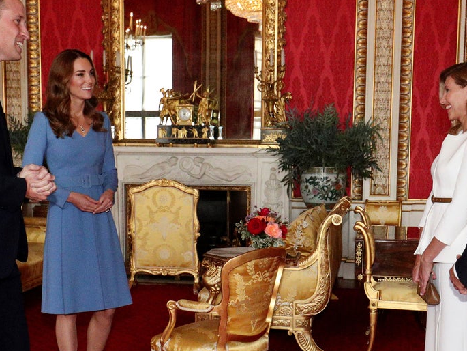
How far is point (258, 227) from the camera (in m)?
4.926
